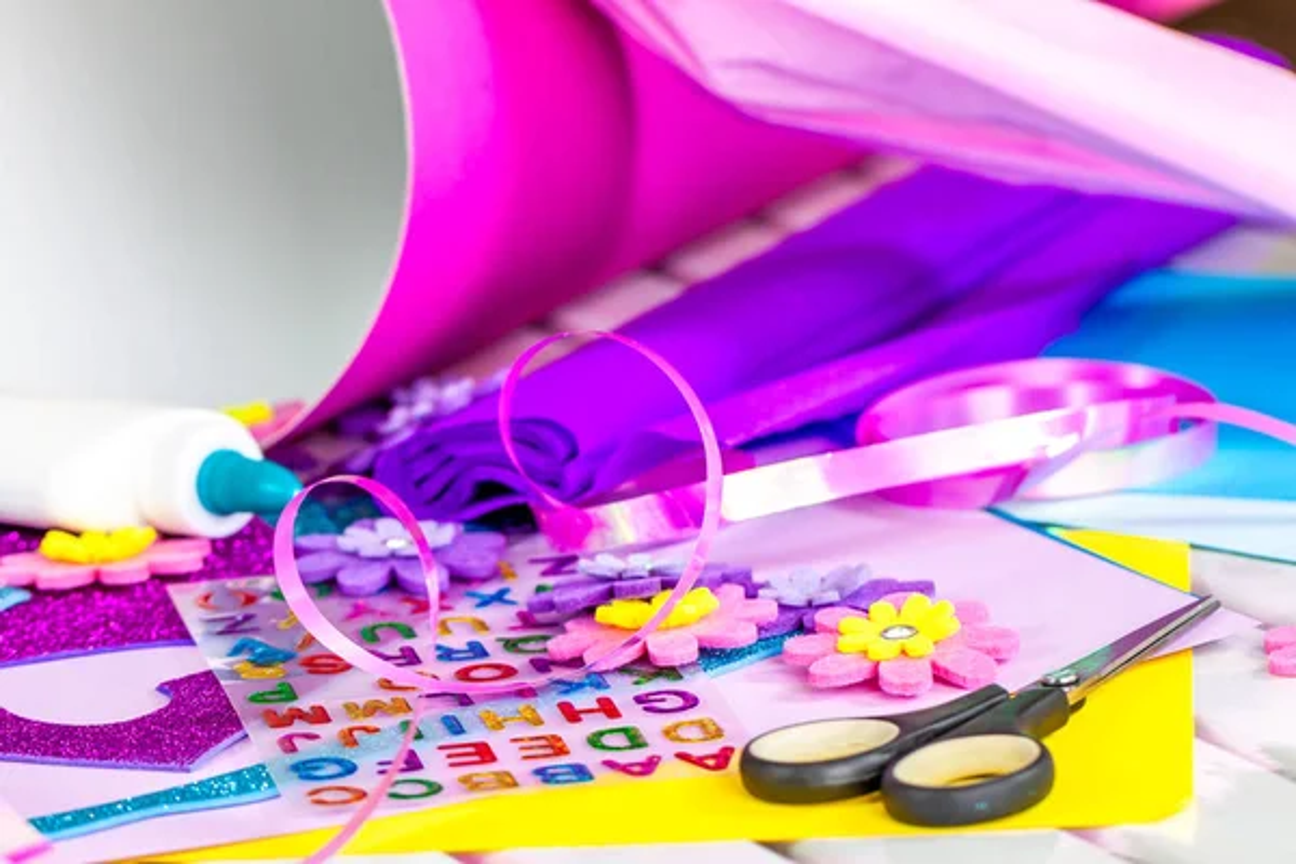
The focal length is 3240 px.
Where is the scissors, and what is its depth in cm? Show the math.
Position in the image: (951, 744)
Edges: (748, 791), (1219, 605)
Span in the image = √((1219 - 748)² + (791 - 605)²) = 506 px
Physical span ≈ 11.3 cm
Distance from the camera = focal length × physical span / span in the image = 3240 × 11.3 / 506 = 72.4 cm
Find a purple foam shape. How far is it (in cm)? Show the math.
Position in the image: (627, 588)
Edges: (528, 605), (750, 571)
Span in the image = √((750 - 528)² + (605 - 571)²) = 225 px
Physical span ≈ 5.8 cm
Distance from the camera = focal length × physical span / span in the image = 3240 × 5.8 / 225 = 83.5 cm
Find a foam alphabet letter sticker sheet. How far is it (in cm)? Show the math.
Position in the image: (454, 731)
Edges: (212, 666), (744, 739)
Span in the image = √((744 - 212)² + (739 - 666)²) = 537 px
Physical span ≈ 13.0 cm
Distance from the camera = focal length × physical span / span in the image = 3240 × 13.0 / 537 = 78.4 cm
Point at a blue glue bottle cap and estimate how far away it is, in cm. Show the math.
Position in the image: (245, 484)
Edges: (199, 480), (301, 489)
Span in the image = √((301 - 199)² + (489 - 480)²) = 102 px
Physical span ≈ 2.8 cm
Distance from the camera = focal length × physical span / span in the image = 3240 × 2.8 / 102 = 88.9 cm
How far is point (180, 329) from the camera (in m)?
1.024
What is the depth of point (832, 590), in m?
0.836
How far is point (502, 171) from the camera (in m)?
0.978
